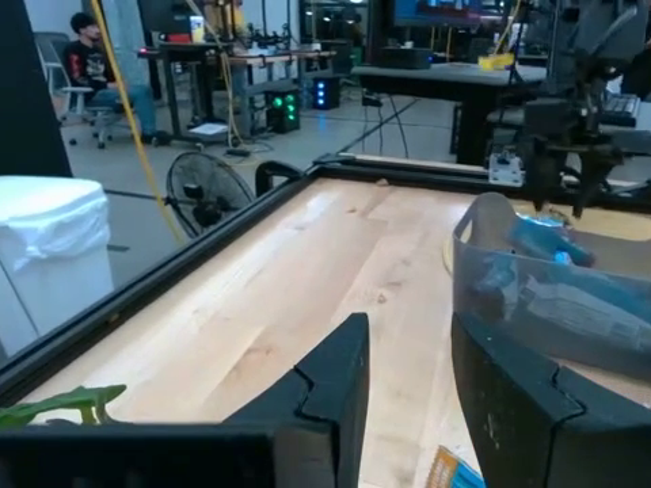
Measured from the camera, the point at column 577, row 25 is 16.5 inches away.
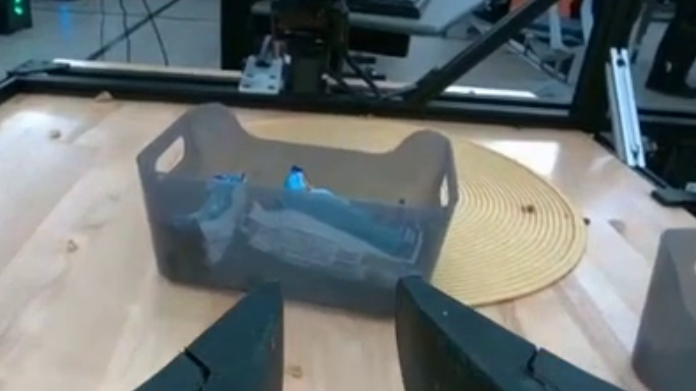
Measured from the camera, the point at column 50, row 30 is 182.5 inches away.
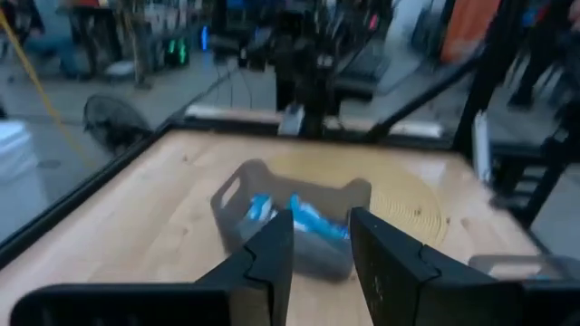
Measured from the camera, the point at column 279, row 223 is 3.6 inches away.
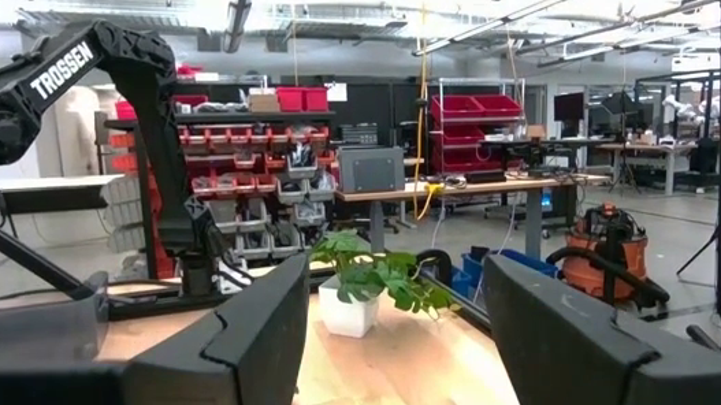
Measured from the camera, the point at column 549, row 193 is 140.4 inches away.
